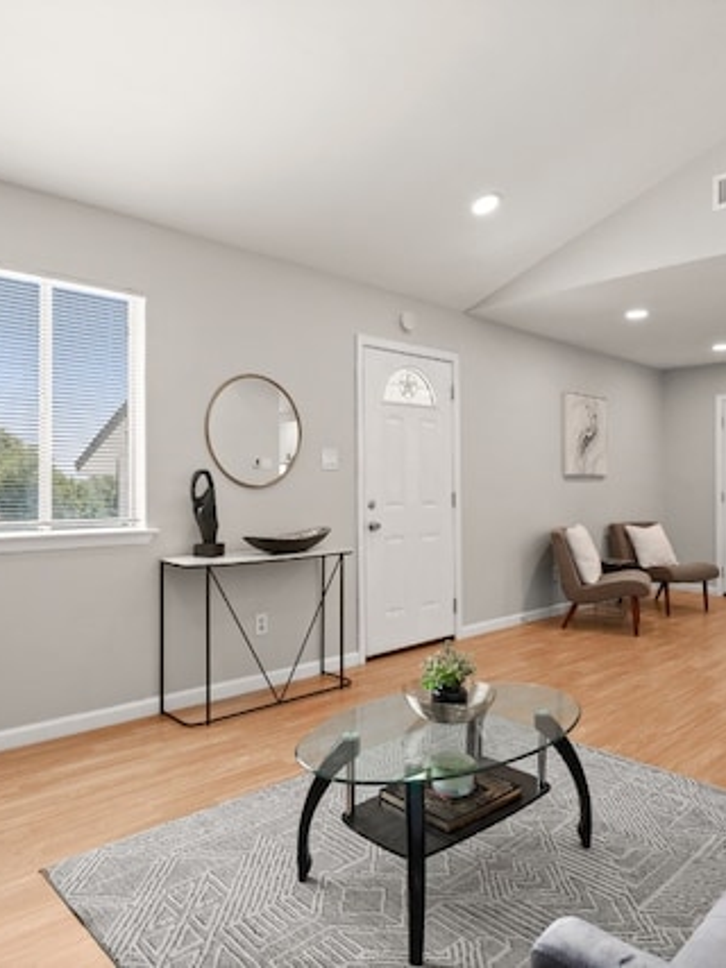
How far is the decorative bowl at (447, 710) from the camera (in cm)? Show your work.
Opposite edges: (406, 702), (495, 694)
Actual size ~ 27.3 cm
Size in the image = sqrt((495 - 406)**2 + (702 - 694)**2) = 89 px
Focal length ~ 690 px
Distance = focal length * actual size / size in the image = 690 * 27.3 / 89 = 211.7 cm
